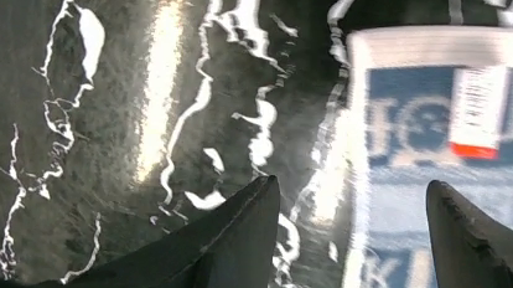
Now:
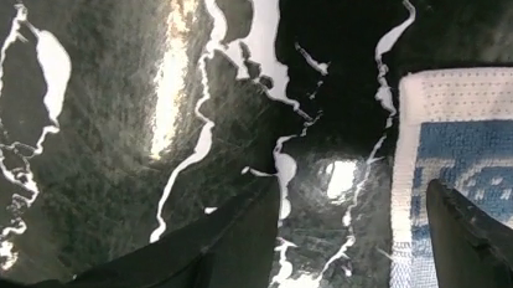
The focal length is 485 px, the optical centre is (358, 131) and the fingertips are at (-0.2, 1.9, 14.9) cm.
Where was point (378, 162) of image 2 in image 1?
[335, 104]
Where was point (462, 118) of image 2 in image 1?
[398, 65]
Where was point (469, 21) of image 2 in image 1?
out of view
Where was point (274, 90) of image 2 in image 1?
[256, 49]
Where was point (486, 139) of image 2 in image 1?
[417, 81]
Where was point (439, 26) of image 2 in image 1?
out of view
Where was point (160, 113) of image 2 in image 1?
[171, 71]
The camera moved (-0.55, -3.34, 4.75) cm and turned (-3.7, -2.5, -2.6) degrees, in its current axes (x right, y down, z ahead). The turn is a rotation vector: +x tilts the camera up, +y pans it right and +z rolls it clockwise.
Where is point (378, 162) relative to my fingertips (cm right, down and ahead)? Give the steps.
Match in image 1: (335, 104)
Lens distortion: small
Without the rotation = (335, 104) rotated by (3.7, 2.5, 2.6) degrees = (358, 72)
Disparity in y = 72 − 162 = -90 px
Pixels from centre = 72 − 131 = -59 px
Depth = (focal length × move down − pixels from centre × move ahead) / disparity = (485 × (-3.34) − (-59) × 4.75) / (-90) = (-1619.9 − (-280.25)) / (-90) = -1339.65 / (-90) = 14.9 cm
Right of the camera = (x − centre x) × depth / focal length = (378 − 358) × 14.9 / 485 = 0.6 cm
Down from the camera = (y − centre y) × depth / focal length = (162 − 131) × 14.9 / 485 = 1.0 cm
Offset = (right, down, depth) − fingertips = (0.6, 1.0, 14.9) − (-0.2, 1.9, 14.9) = (0.8, -0.9, 0.0) cm
Between the fingers? maybe
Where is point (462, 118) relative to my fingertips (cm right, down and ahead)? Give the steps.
Match in image 1: (398, 65)
Lens distortion: small
Without the rotation = (398, 65) rotated by (3.7, 2.5, 2.6) degrees = (424, 35)
Disparity in y = 35 − 118 = -83 px
Pixels from centre = 35 − 131 = -96 px
Depth = (focal length × move down − pixels from centre × move ahead) / disparity = (485 × (-3.34) − (-96) × 4.75) / (-83) = (-1619.9 − (-456)) / (-83) = -1163.9 / (-83) = 14.0 cm
Right of the camera = (x − centre x) × depth / focal length = (462 − 358) × 14.0 / 485 = 3.0 cm
Down from the camera = (y − centre y) × depth / focal length = (118 − 131) × 14.0 / 485 = -0.4 cm
Offset = (right, down, depth) − fingertips = (3.0, -0.4, 14.0) − (-0.2, 1.9, 14.9) = (3.2, -2.3, -0.9) cm
Between the fingers? no
